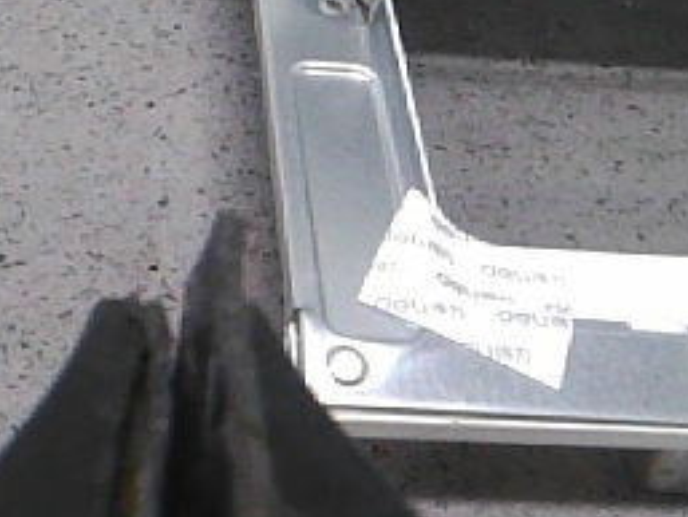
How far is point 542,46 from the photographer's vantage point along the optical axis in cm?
36.0

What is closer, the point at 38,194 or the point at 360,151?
the point at 360,151

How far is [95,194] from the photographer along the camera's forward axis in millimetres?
293

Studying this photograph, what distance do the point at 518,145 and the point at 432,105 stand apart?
23 mm

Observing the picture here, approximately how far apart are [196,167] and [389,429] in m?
0.099

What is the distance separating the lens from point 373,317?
238 mm

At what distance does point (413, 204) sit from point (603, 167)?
92mm

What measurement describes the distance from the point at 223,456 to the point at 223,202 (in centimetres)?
20.8

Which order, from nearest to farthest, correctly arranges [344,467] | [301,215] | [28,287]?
1. [344,467]
2. [301,215]
3. [28,287]

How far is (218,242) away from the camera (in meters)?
0.138

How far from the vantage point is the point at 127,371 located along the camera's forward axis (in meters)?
0.105

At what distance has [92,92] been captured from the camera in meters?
0.316

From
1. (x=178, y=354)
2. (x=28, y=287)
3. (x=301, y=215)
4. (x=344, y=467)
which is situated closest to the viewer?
(x=344, y=467)

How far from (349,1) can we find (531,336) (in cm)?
9.3

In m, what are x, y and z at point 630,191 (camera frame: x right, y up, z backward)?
(0.068, 0.017, -0.327)

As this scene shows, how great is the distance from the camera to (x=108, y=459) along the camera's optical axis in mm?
89

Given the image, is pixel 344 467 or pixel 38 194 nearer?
pixel 344 467

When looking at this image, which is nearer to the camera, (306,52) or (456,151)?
(306,52)

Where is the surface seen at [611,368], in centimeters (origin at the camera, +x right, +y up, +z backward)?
(4.6, -1.9, -24.3)

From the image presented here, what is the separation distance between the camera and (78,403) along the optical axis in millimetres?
98

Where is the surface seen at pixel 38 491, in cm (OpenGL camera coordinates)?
(-1.9, -1.5, -8.4)

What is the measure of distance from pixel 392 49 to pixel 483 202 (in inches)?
1.89

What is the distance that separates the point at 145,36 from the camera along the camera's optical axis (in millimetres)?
333
